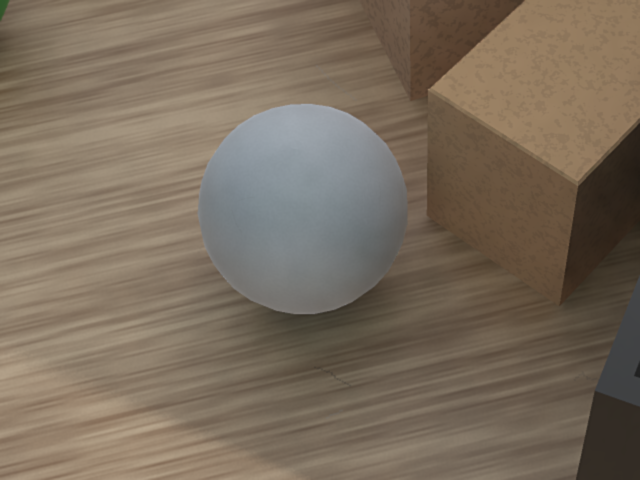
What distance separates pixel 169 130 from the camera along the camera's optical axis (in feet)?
1.743

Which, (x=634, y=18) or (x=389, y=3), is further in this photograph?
(x=389, y=3)

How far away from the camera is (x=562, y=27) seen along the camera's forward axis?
1.503ft

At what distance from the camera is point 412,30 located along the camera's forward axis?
0.501m

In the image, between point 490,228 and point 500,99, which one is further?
point 490,228

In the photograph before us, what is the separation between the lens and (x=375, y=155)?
44.8 centimetres

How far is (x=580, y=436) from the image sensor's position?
455 millimetres

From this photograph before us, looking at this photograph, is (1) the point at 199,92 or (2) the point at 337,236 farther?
(1) the point at 199,92

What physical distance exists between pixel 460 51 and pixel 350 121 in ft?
0.268

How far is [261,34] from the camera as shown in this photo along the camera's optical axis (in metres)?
0.555

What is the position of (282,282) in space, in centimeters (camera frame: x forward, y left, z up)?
(44.4, 1.1, -1.3)

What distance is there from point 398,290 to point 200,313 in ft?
0.217

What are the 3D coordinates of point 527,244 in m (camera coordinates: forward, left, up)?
(0.468, -0.066, -0.001)

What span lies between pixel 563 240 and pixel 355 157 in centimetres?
6.9

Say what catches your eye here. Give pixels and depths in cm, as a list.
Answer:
- ball [303,208]: 43.4 cm

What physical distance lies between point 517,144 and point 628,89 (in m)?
0.040

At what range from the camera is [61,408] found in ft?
1.542

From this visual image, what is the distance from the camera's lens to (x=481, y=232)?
0.484 metres
